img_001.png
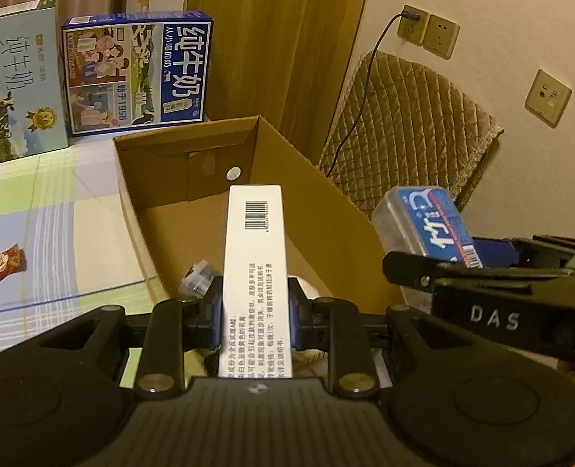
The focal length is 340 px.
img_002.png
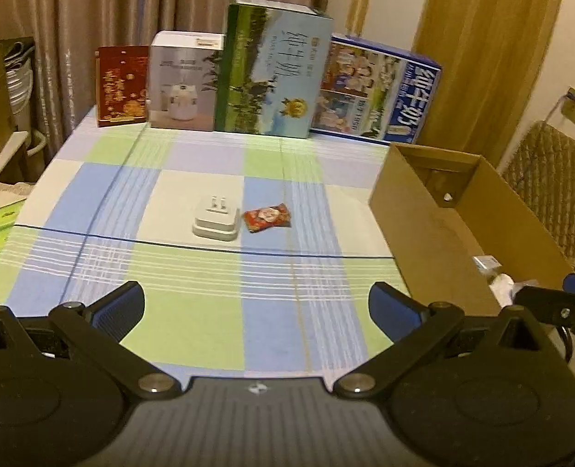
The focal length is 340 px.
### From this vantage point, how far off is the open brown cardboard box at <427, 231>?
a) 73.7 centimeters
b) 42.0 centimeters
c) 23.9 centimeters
b) 42.0 centimeters

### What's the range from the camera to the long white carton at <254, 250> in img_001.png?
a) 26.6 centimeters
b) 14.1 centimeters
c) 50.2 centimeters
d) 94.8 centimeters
b) 14.1 centimeters

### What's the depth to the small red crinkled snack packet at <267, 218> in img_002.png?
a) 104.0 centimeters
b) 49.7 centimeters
b) 49.7 centimeters

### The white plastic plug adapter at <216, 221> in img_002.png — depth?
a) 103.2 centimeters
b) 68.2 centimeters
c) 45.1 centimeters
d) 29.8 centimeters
c) 45.1 centimeters

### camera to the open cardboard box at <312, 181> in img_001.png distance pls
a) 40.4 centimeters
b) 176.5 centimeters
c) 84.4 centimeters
a) 40.4 centimeters

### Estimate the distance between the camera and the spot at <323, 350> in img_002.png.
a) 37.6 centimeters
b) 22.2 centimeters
a) 37.6 centimeters

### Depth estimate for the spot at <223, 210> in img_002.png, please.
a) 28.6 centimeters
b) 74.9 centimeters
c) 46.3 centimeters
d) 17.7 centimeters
c) 46.3 centimeters

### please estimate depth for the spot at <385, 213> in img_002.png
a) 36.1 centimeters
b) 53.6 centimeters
b) 53.6 centimeters

